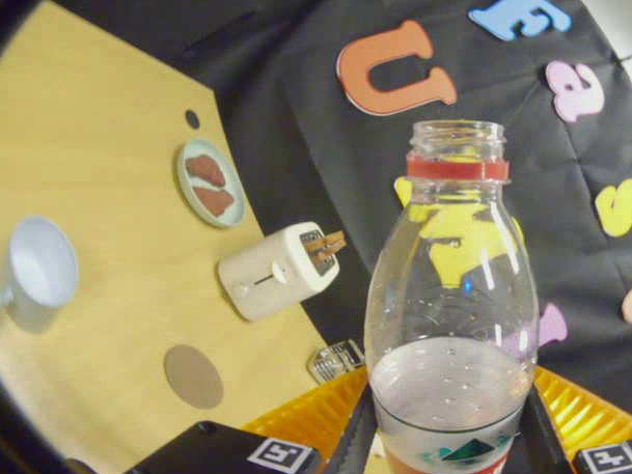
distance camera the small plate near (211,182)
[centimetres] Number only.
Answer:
71.9
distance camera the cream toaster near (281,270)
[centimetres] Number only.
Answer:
54.0
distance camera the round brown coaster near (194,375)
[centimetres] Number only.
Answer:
41.3
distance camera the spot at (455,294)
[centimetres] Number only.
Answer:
8.6
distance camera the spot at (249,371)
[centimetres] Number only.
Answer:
51.5
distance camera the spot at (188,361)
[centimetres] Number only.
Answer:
42.2
